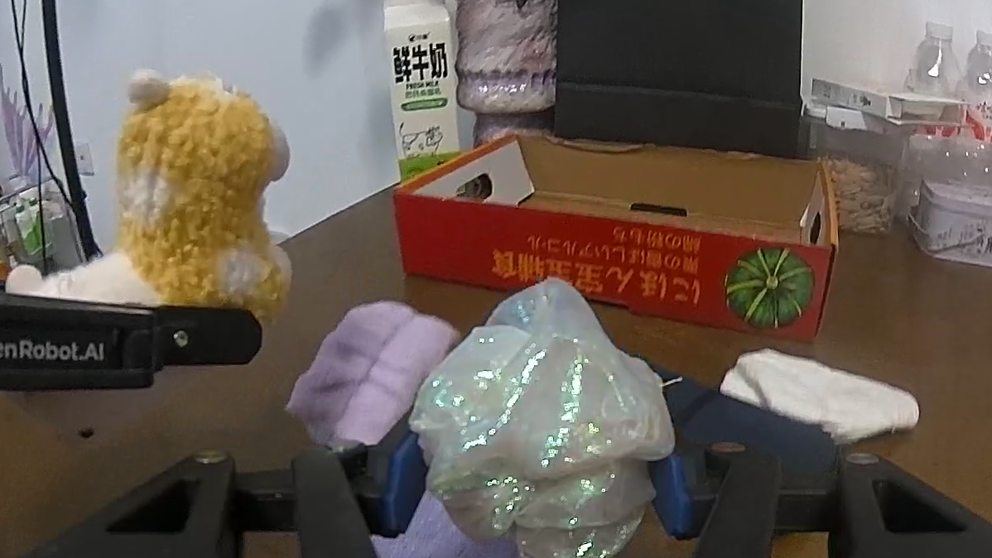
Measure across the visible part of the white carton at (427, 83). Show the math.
Real size ≈ 7.1 cm
Endpoints: (391, 87), (456, 81)
Size in pixels = √((456 − 391)² + (87 − 81)²) = 65 px
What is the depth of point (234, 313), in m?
0.167
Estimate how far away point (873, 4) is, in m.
0.557
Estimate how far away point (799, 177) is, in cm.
54.9
